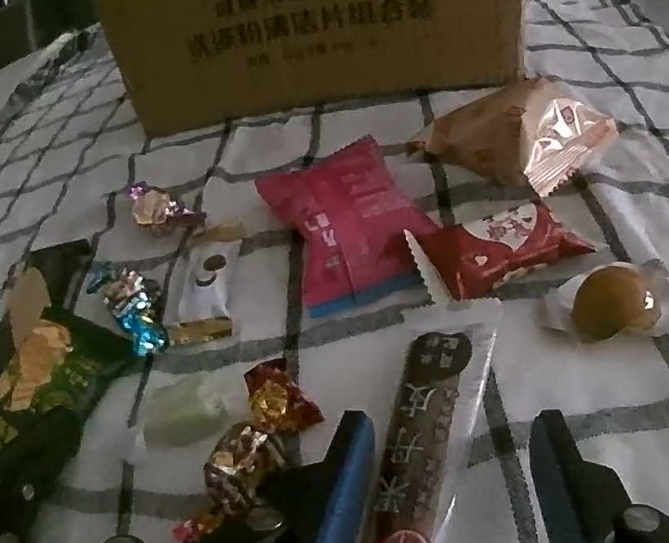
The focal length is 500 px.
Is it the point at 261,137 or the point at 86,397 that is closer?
the point at 86,397

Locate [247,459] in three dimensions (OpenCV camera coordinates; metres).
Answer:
(-0.024, 0.048, 0.124)

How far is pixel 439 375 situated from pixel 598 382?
0.05m

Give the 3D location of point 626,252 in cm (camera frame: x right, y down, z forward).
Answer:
(10.2, -0.7, 15.6)

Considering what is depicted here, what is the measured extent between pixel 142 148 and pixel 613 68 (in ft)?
0.97

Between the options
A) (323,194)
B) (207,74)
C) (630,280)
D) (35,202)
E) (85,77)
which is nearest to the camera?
(630,280)

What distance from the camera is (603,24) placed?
30.0 centimetres

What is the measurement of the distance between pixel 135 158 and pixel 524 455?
0.27 meters

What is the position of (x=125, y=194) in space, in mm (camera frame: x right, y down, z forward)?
(-117, -42, 260)

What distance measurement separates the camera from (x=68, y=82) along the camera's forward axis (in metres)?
0.48

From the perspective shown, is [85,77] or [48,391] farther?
[85,77]

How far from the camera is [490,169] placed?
0.19 metres

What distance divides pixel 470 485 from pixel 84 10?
2.02 m

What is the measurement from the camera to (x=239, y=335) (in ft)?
0.58

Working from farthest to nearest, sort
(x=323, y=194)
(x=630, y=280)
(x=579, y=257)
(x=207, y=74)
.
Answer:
(x=207, y=74) → (x=323, y=194) → (x=579, y=257) → (x=630, y=280)

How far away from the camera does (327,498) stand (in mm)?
84

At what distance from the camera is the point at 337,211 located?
17.7 cm

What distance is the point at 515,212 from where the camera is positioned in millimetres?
161

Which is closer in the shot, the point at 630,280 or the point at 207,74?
the point at 630,280

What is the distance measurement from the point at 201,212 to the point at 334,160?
0.07 metres

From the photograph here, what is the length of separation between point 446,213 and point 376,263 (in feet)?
0.13

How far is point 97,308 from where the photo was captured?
8.10 inches

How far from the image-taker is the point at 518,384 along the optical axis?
0.14m
